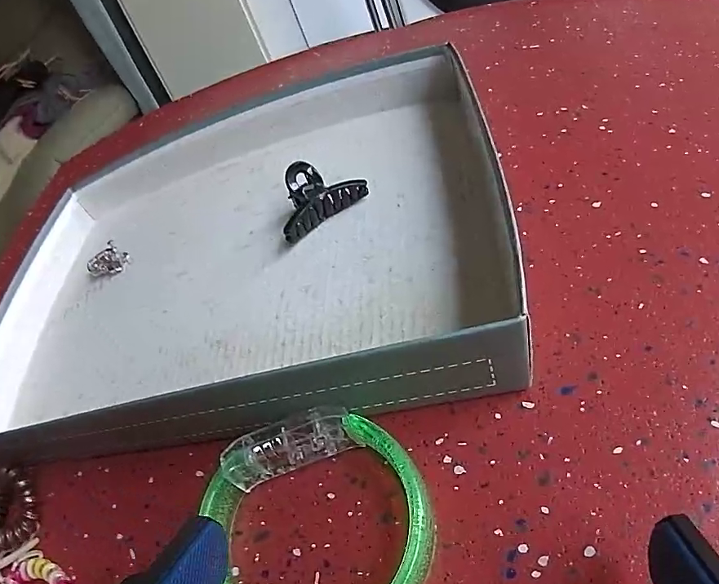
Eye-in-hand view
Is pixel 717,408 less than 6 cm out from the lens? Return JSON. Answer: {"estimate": false}
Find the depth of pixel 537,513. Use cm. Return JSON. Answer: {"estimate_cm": 12.3}
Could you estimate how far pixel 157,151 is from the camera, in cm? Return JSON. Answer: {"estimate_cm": 31.9}
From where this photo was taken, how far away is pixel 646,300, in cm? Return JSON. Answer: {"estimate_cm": 15.6}
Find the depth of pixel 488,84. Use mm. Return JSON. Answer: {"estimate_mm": 292}
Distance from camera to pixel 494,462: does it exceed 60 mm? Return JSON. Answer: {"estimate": true}
